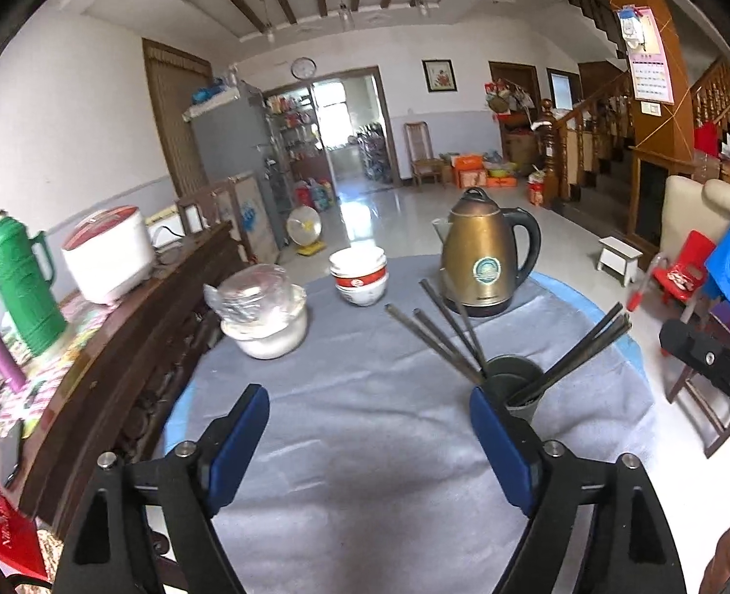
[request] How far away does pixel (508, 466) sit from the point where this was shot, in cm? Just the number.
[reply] 7.3
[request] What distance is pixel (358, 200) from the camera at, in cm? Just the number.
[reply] 426.4
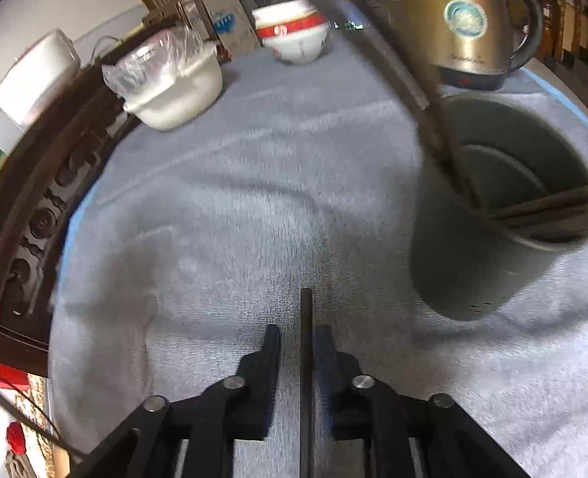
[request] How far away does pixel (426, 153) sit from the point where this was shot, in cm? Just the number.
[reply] 7.5
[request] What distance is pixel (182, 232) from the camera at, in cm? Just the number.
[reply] 23.6
